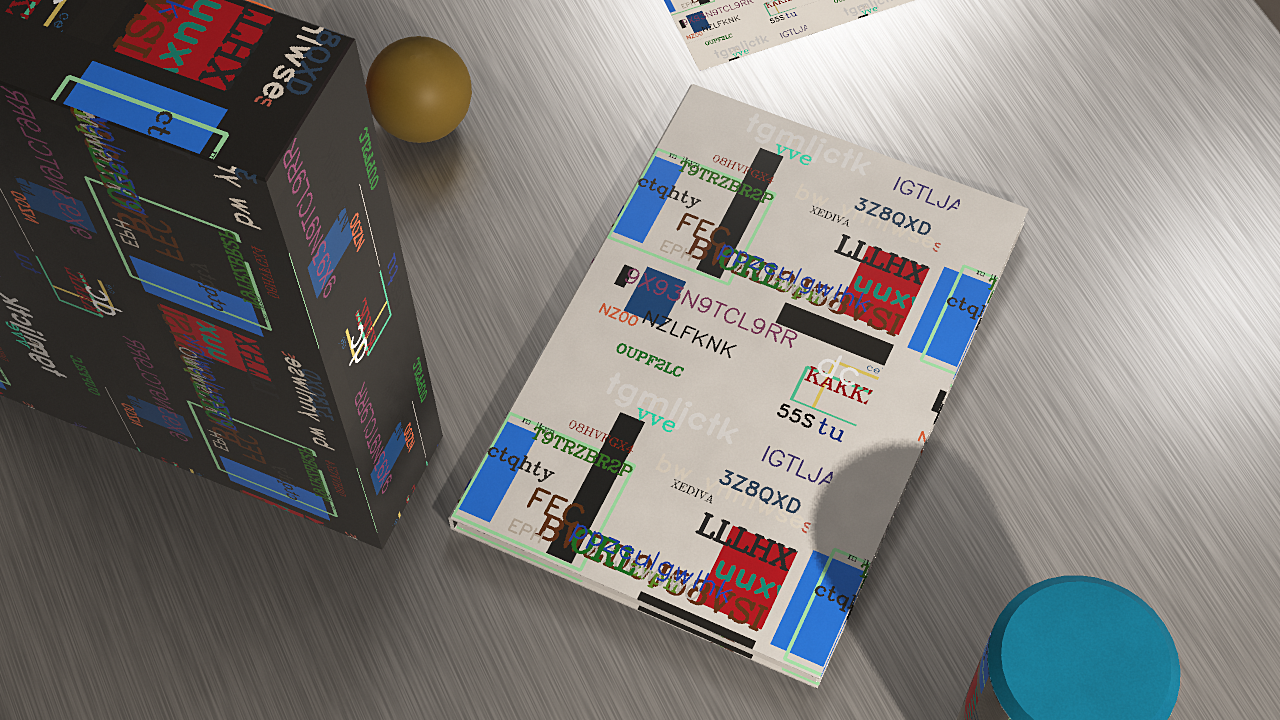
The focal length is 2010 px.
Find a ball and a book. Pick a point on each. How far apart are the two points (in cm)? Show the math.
Ball: at (418, 89), depth ≈ 90.3 cm
Book: at (744, 382), depth ≈ 86.6 cm
Offset in the image plane ≈ 19.5 cm
Depth offset = 90.3 − 86.6 = 3.7 cm
Total distance = √(offset in the image plane² + depth offset²) = √(19.5² + 3.7²) = 19.8 cm
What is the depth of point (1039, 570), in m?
0.836
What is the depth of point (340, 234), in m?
0.670
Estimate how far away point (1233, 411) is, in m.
0.870
